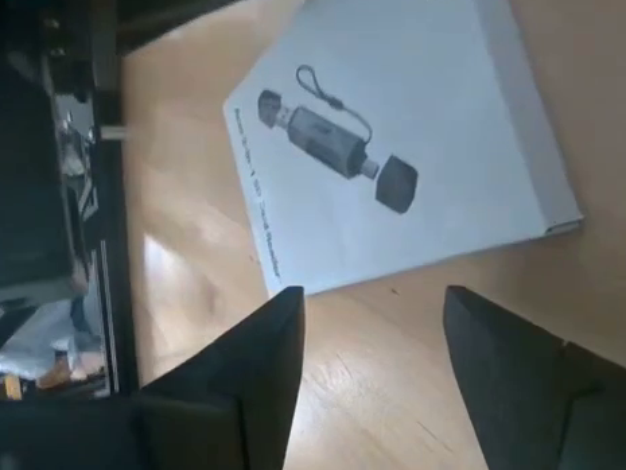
If I'm looking through this camera, how far away is pixel [28, 450]? No need to be exact.
Answer:
4 centimeters
Along the viewing direction, how far away is pixel [618, 224]? No need to be exact.
Answer:
7 centimeters
Please report the distance between the lens and pixel [404, 27]. No need to be exact.
Answer:
10 centimeters
What distance is pixel [551, 318] from the camera at? No need to be exact.
Answer:
9 centimeters
Which would the camera see as farther away: pixel [474, 20] or pixel [556, 438]?
Answer:
pixel [474, 20]
